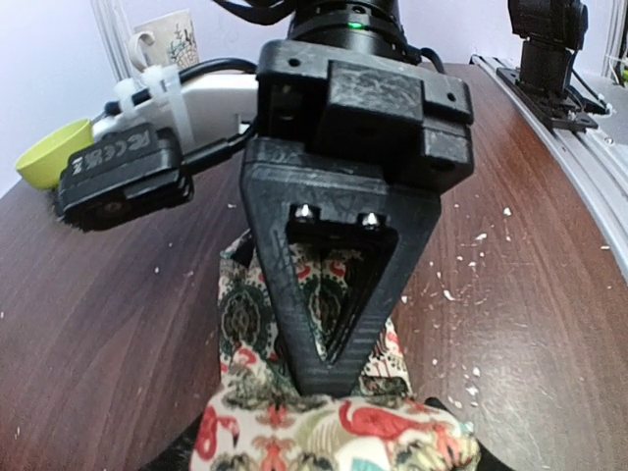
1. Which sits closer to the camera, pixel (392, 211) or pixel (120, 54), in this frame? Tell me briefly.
Pixel (392, 211), I think.
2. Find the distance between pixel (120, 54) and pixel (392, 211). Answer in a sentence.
The distance is about 78.1 cm.
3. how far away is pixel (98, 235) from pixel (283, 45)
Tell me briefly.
About 22.3 cm, straight-line.
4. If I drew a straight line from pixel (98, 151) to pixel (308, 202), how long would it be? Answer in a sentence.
The distance is about 7.7 cm.
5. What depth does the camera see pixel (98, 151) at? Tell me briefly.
Looks like 9.4 cm.
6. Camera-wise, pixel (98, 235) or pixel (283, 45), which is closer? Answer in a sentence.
Pixel (283, 45) is nearer.
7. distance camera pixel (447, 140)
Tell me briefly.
8.4 cm, roughly.
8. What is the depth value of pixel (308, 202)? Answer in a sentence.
It's 9.6 cm away.
